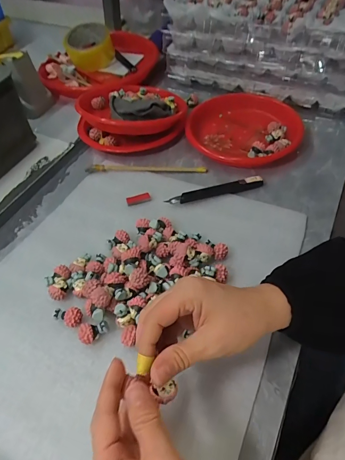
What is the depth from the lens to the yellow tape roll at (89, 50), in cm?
69.8
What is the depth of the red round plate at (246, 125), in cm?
53.0
